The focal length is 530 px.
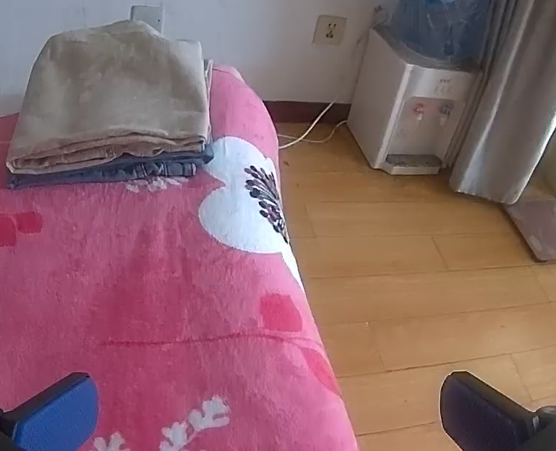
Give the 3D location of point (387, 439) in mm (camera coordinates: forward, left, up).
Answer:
(945, -209, -403)

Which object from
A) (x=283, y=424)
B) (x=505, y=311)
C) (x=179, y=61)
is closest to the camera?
(x=283, y=424)

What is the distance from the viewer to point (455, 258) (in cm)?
131.4

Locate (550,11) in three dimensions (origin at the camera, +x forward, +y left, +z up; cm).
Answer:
(107.7, -64.3, 50.9)

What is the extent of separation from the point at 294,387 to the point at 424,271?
0.92 meters

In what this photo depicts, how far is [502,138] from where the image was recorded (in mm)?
1343

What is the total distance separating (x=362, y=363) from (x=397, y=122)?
26.57 inches

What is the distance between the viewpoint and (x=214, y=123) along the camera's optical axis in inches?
26.06

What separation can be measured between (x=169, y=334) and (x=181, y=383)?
1.90 inches

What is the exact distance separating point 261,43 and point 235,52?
77 mm

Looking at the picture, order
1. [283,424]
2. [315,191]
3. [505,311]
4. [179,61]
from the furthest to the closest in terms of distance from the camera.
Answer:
1. [315,191]
2. [505,311]
3. [179,61]
4. [283,424]

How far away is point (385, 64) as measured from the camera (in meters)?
1.37

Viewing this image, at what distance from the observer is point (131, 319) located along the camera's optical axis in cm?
43.5

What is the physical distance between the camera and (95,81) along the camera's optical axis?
1.957 ft

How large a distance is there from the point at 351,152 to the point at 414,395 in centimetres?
78.9

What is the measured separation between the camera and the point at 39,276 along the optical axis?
0.45 metres

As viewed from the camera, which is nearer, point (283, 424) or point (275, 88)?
point (283, 424)

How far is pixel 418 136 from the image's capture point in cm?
145.8

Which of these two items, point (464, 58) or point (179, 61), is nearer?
point (179, 61)

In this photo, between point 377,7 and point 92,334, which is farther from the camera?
point 377,7

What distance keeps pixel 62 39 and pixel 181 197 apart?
0.977ft

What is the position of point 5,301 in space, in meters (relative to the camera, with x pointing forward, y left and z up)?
(0.426, 0.240, -0.066)

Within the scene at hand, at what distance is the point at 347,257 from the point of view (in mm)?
1267
